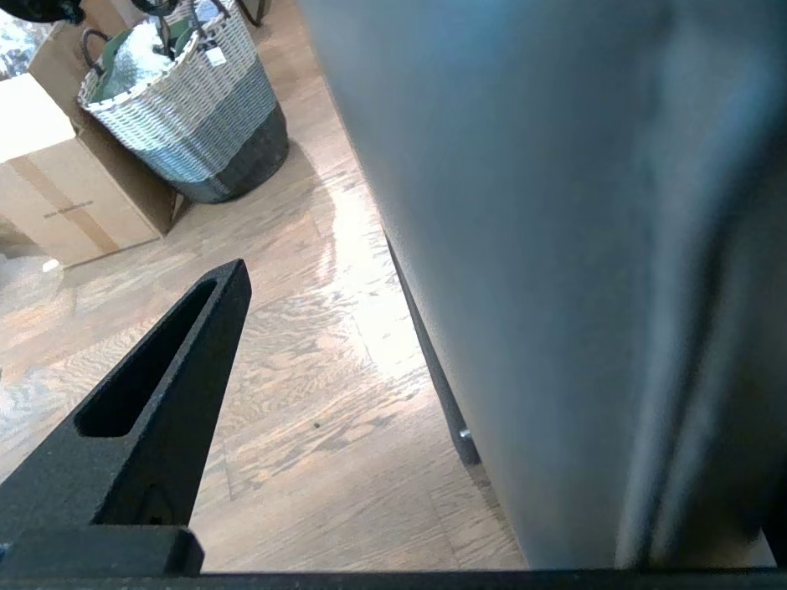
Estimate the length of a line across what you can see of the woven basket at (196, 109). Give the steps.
True size ≈ 37.0 cm
Edge pixels: (137, 154), (260, 63)
Size in the image = √((260 − 137)² + (154 − 63)²) = 153 px
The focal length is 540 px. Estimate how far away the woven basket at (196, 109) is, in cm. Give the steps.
Distance = focal length × true size / size in the image = 540 × 37.0 / 153 = 130.6 cm
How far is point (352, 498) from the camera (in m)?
0.813
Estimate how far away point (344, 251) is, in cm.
116.3
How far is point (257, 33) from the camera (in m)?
2.078
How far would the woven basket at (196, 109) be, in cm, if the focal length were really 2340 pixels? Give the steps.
Distance = focal length × true size / size in the image = 2340 × 37.0 / 153 = 565.9 cm
